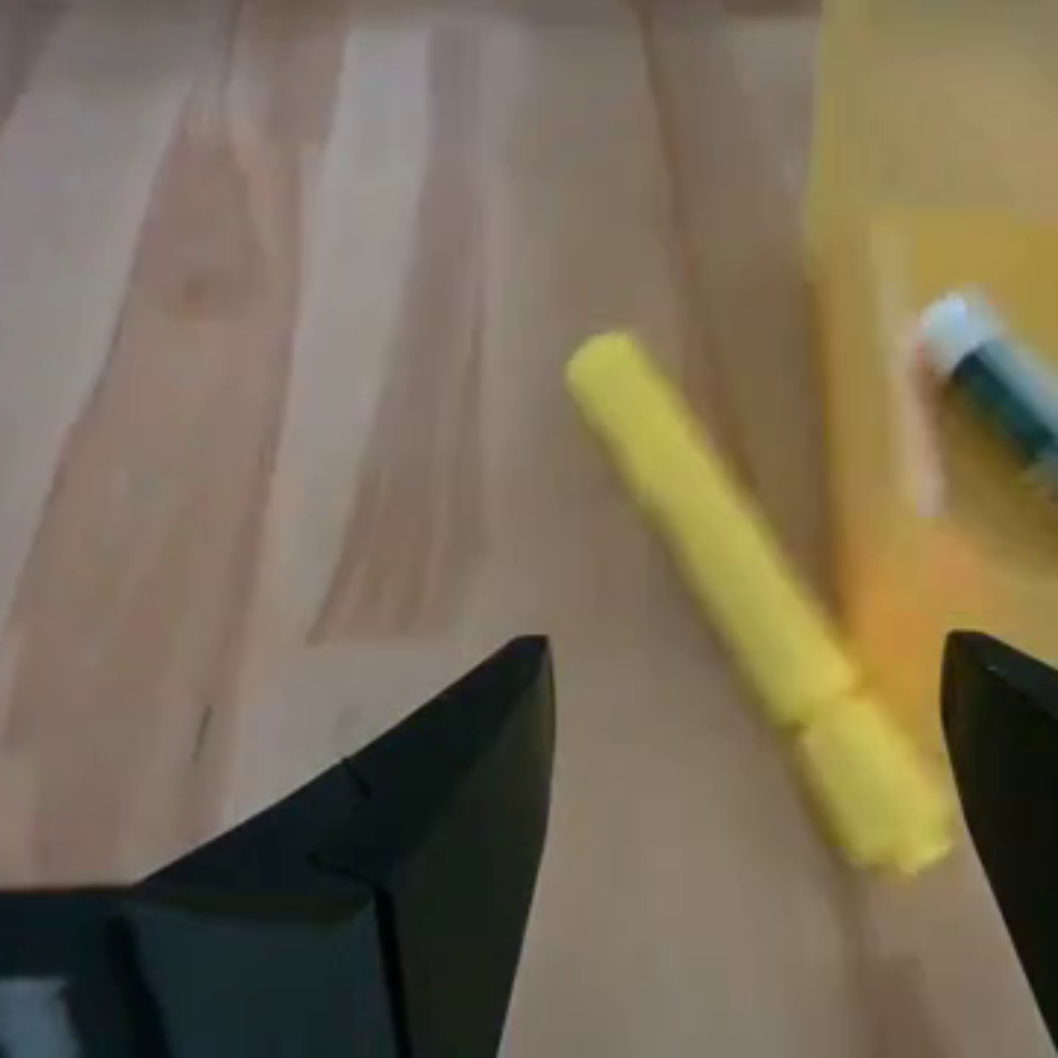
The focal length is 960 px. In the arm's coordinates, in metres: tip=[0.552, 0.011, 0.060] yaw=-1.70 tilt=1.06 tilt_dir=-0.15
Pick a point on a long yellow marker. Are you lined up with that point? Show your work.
Long yellow marker: pixel (874, 783)
Where the gripper would land if lowered straight down: (722, 890)
Gap right in the image ≈ 0.024 m
Gap up in the image ≈ 0.013 m
Image right, in the arm's axes = (cos(yaw), sin(yaw)) = (cos(-1.70), sin(-1.70)) = (-0.129, -0.992)
Image up, in the arm's axes = (-sin(yaw), cos(yaw)) = (0.992, -0.129)
Move = gap right × image right + gap up × image up = 0.024 × (-0.129, -0.992) + 0.013 × (0.992, -0.129) = (0.010, -0.025) m
New position = tip + move = (0.552, 0.011) + (0.010, -0.025) = (0.562, -0.014) m
Distance to move = √(0.010² + (-0.025)²) = 0.027 m
Lined up (within 0.02 m)? 0.027 ≥ 0.02, so no
